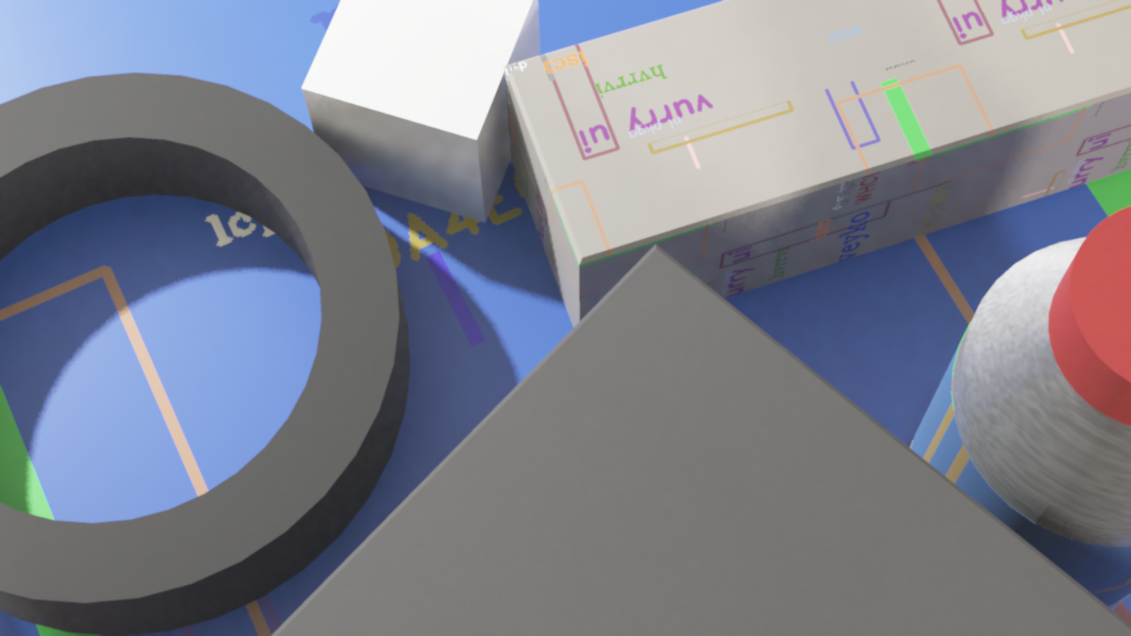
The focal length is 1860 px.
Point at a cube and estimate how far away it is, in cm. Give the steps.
Pixel: (422, 95)
Edge pixels: (317, 55), (507, 110)
Span in the image = √((507 - 317)² + (110 - 55)²) = 198 px
Physical span ≈ 3.7 cm
Depth = focal length · physical span / span in the image = 1860 · 3.7 / 198 = 34.8 cm
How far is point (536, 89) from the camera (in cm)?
33.9
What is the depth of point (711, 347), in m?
0.266
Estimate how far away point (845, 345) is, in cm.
36.0
